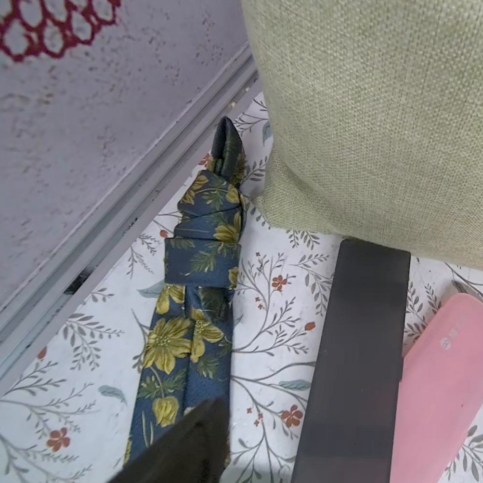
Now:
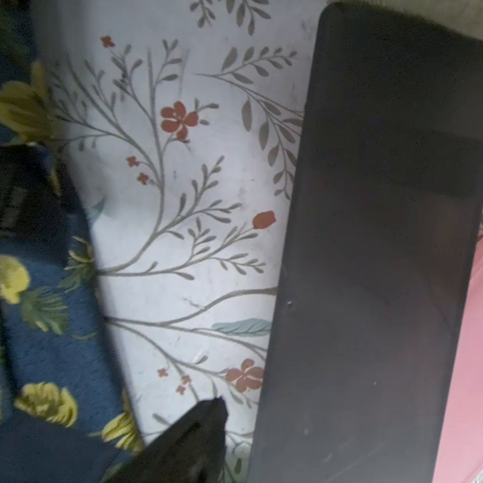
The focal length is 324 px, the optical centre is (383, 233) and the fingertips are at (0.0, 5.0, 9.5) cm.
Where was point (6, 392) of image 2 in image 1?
[180, 408]
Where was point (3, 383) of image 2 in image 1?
[181, 402]
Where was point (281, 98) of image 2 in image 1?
[322, 273]
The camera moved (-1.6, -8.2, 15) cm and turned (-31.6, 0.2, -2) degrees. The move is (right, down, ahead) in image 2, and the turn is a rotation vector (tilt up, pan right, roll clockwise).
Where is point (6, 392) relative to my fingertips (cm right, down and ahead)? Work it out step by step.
In image 1: (180, 408)
Lens distortion: small
With the camera's turn undone = (180, 408) rotated by (31.6, -0.2, 2) degrees = (199, 209)
Shift in x = 199 - 6 = 193 px
Pixels from centre = 199 - 383 = -184 px
Depth = (focal length × move right - pixels from centre × move ahead) / shift = (324 × (-1.6) - (-184) × 15) / 193 = (-518.4 - (-2760)) / 193 = 2241.6 / 193 = 11.6 cm
Right of the camera ≈ -13.6 cm
Down from the camera ≈ 5.4 cm
Offset = (right, down, depth) - fingertips = (-13.6, 5.4, 11.6) - (0.0, 5.0, 9.5) = (-13.6, 0.4, 2.1) cm
If I closed now, would that point be between the fingertips? no
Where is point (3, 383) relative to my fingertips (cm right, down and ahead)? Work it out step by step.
In image 1: (181, 402)
Lens distortion: small
With the camera's turn undone = (181, 402) rotated by (31.6, -0.2, 2) degrees = (199, 204)
Shift in x = 199 - 3 = 196 px
Pixels from centre = 199 - 383 = -184 px
Depth = (focal length × move right - pixels from centre × move ahead) / shift = (324 × (-1.6) - (-184) × 15) / 196 = (-518.4 - (-2760)) / 196 = 2241.6 / 196 = 11.4 cm
Right of the camera ≈ -13.4 cm
Down from the camera ≈ 5.0 cm
Offset = (right, down, depth) - fingertips = (-13.4, 5.0, 11.4) - (0.0, 5.0, 9.5) = (-13.4, 0.0, 1.9) cm
If I closed now, would that point be between the fingertips? no
